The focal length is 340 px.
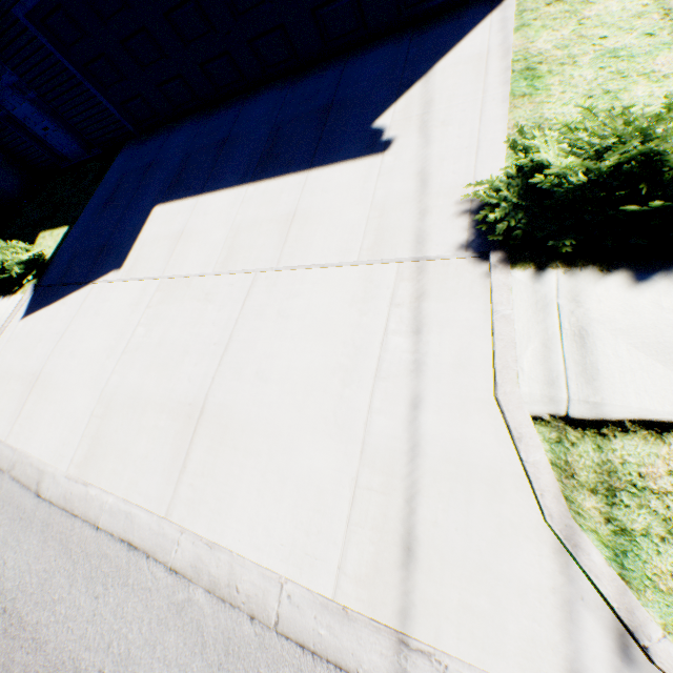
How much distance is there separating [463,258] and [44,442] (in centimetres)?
655

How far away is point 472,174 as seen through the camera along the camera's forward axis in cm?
395

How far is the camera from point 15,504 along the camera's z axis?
489 centimetres

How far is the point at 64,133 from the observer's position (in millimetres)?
10023

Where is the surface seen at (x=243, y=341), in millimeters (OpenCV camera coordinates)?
(-1193, 61, 4312)

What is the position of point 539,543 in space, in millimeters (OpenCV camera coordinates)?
(1392, 1414, 2303)

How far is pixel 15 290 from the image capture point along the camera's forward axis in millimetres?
8281

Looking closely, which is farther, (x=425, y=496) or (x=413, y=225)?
(x=413, y=225)

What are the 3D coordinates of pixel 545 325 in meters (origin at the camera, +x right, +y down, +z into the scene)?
(1.76, -0.09, 2.84)

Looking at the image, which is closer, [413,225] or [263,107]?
[413,225]

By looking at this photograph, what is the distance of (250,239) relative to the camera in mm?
5242

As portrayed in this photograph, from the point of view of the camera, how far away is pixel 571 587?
85.0 inches

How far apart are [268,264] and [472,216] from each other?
272 cm

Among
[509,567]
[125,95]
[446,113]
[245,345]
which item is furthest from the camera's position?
[125,95]

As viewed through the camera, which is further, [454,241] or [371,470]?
[454,241]

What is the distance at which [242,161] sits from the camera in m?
6.40

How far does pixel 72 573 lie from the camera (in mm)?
3926

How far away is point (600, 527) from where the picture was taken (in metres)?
2.17

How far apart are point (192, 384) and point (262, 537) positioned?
208cm

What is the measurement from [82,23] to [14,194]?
770 centimetres

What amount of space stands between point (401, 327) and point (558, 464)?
1725mm

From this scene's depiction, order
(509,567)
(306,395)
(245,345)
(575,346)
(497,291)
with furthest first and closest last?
(245,345), (306,395), (497,291), (575,346), (509,567)

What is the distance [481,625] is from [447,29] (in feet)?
24.9
